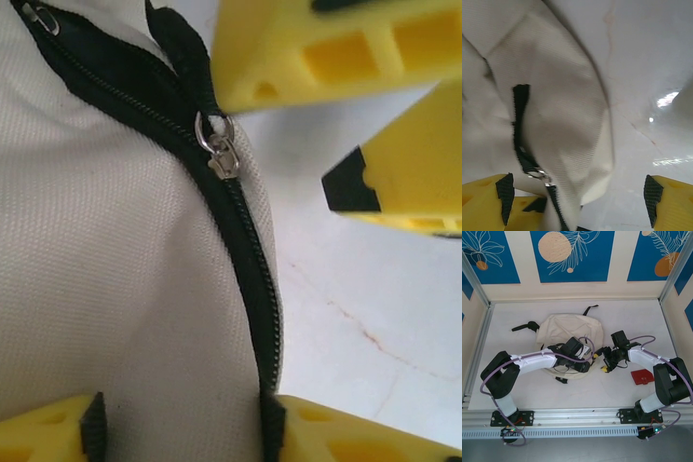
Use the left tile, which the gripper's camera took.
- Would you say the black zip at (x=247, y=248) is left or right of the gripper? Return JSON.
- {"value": "right"}
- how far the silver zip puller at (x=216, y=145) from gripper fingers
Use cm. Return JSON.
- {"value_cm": 6.4}
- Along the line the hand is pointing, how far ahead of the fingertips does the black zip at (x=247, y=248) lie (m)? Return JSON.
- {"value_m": 0.022}
